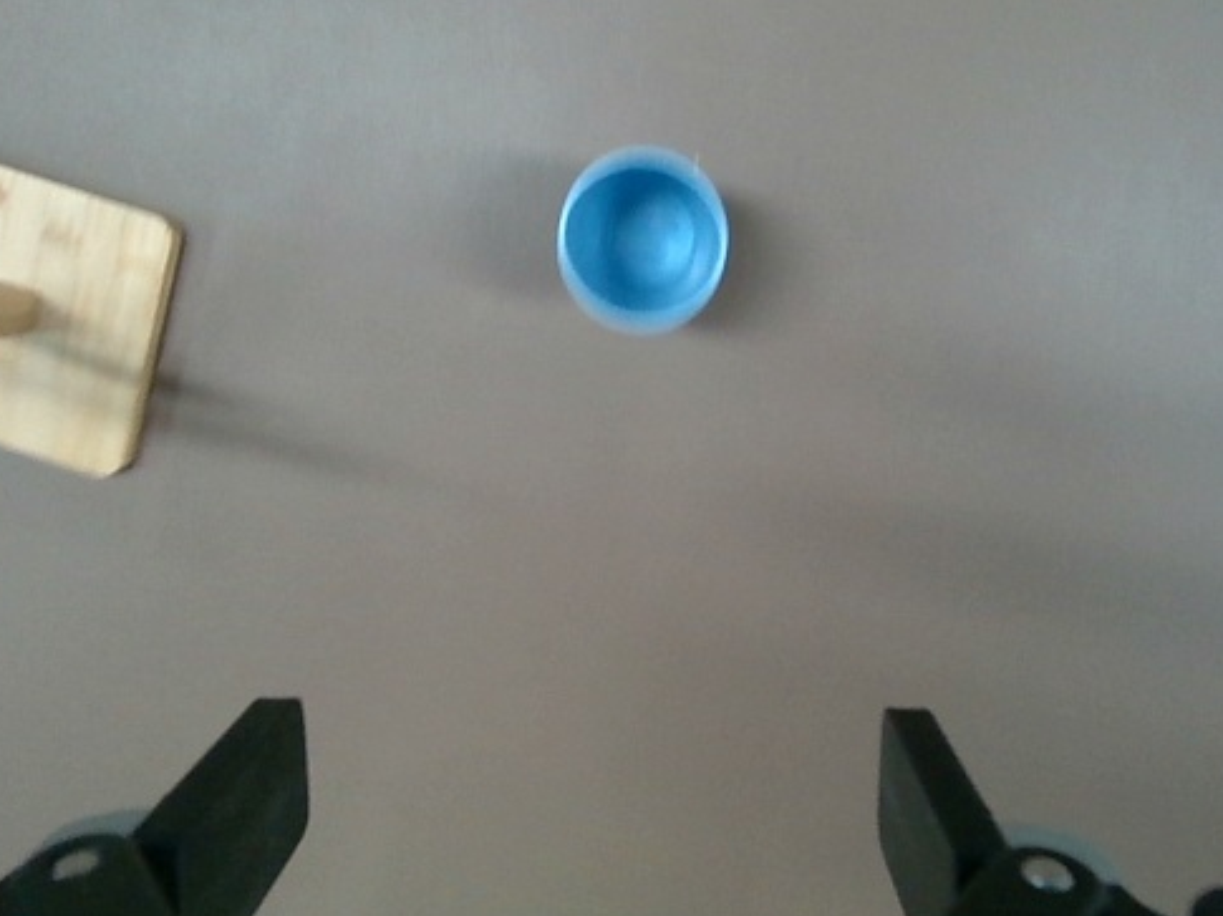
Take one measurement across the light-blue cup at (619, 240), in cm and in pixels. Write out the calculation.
Actual size ≈ 8.8 cm
Endpoints: (558, 240), (727, 240)
Size in pixels = 727 - 558 = 169 px
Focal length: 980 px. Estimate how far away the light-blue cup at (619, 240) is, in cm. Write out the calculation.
Depth = focal length × actual size / size in pixels = 980 × 8.8 / 169 = 51.0 cm
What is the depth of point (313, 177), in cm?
55.5
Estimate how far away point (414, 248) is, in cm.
56.0
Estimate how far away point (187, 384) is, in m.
0.577
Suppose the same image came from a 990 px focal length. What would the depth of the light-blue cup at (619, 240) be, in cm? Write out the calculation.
Depth = focal length × actual size / size in pixels = 990 × 8.8 / 169 = 51.6 cm
